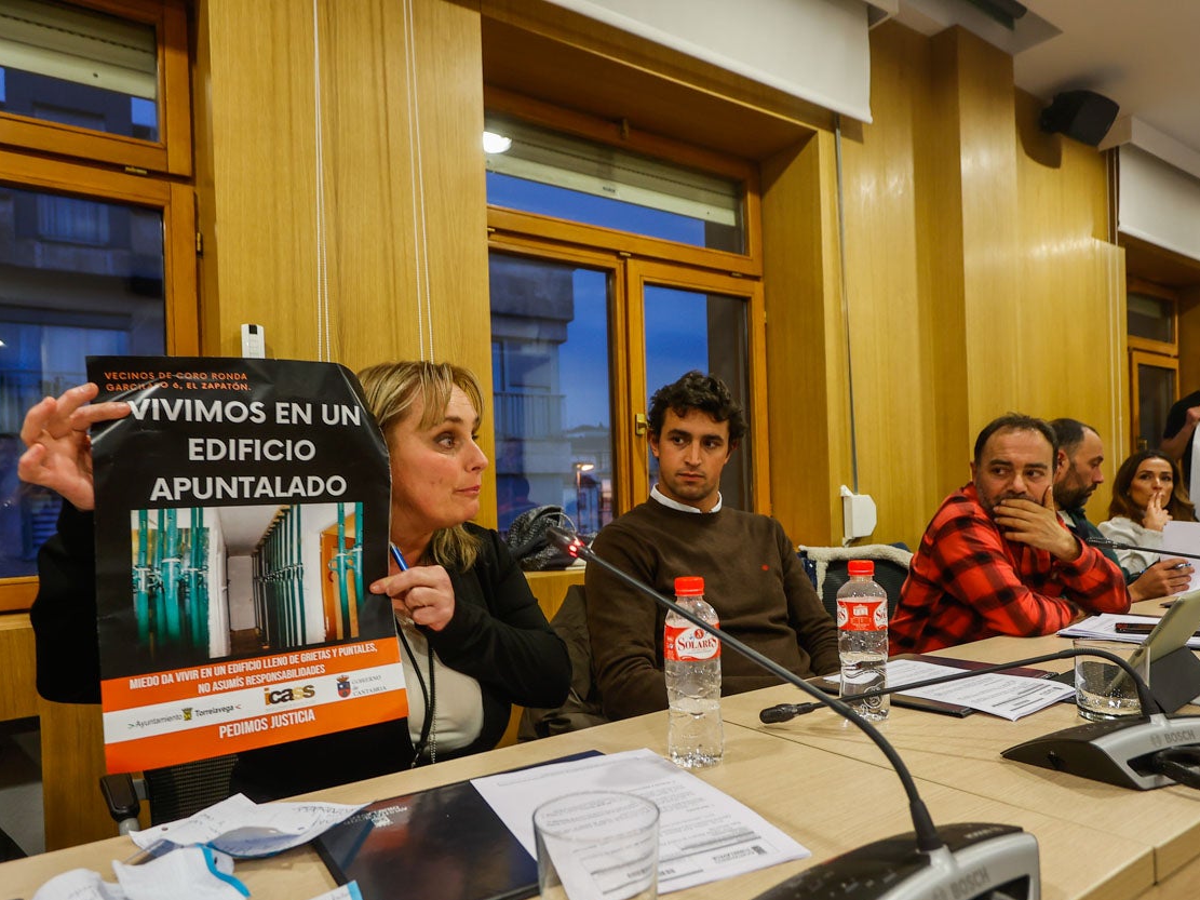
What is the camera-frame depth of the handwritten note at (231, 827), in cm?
77.9
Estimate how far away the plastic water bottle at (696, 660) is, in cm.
104.8
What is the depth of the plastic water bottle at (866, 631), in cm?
120.6
